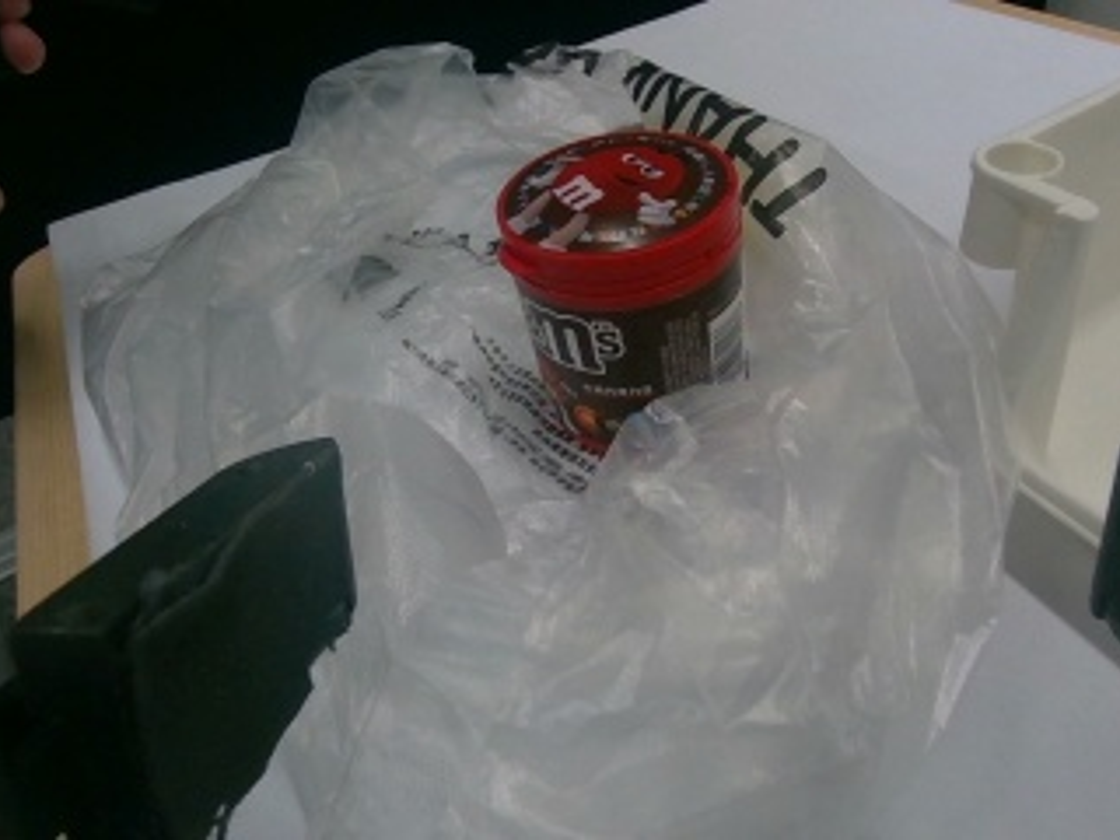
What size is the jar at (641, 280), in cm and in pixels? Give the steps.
Real size ≈ 7.6 cm
Endpoints: (589, 136), (680, 386)
Apparent size = sqrt((680 - 589)^2 + (386 - 136)^2) = 266 px
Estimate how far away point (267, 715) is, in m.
0.068
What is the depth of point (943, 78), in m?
0.383
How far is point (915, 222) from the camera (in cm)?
20.6
